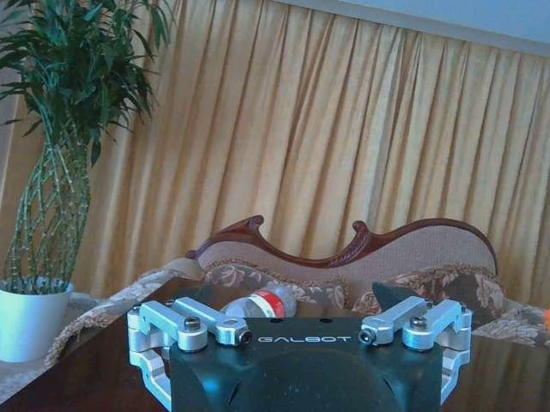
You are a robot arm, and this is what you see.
Q: What's the distance to the bottle at (257, 304) from the camera position? Give it in m. Answer in a sentence.
A: It's about 0.43m away.
Q: Camera-wise, the spot at pixel (28, 264) or the spot at pixel (308, 307), which is closer? Answer in a sentence.
A: The spot at pixel (308, 307) is in front.
Q: Order the spot at pixel (24, 86) and the spot at pixel (473, 135) by distance to the camera: which is closest? Answer in a sentence.
A: Pretty sure it's the spot at pixel (24, 86).
Q: Give an estimate of the distance between the spot at pixel (473, 135) and the bottle at (257, 304). Give it in m. Answer in a sentence.
A: I get 2.53m.
